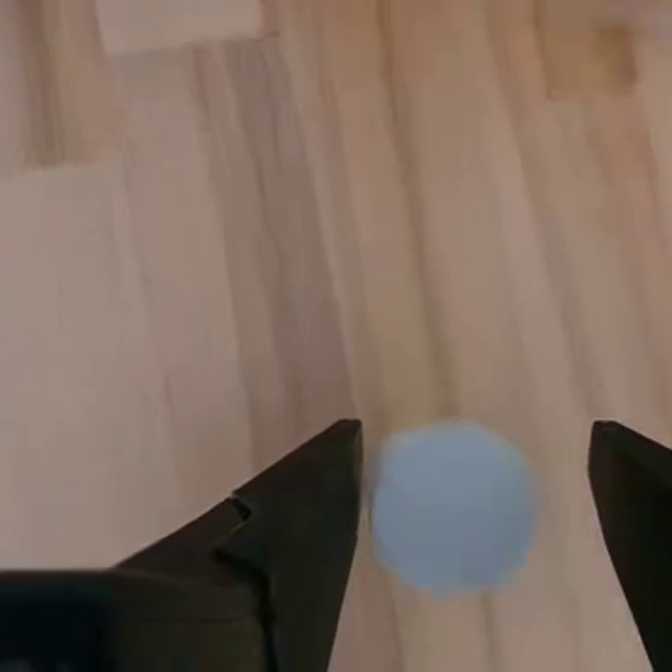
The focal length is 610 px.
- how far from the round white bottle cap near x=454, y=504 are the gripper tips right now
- 1.7 centimeters
